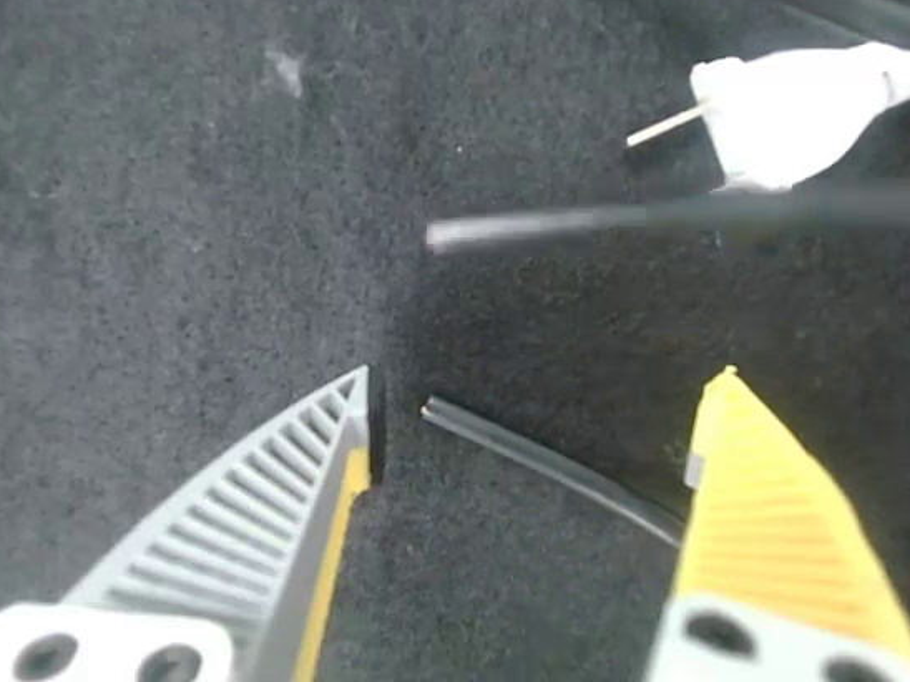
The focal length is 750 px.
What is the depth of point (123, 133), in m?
0.127
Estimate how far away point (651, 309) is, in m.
0.129
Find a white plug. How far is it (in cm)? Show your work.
Pixel: (786, 113)
Endpoints: (789, 50), (805, 179)
Size in pixels = √((805 - 789)² + (179 - 50)²) = 130 px
True size ≈ 1.9 cm
Distance from the camera = focal length · true size / size in pixels = 750 · 1.9 / 130 = 11.0 cm
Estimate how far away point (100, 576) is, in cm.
8.2
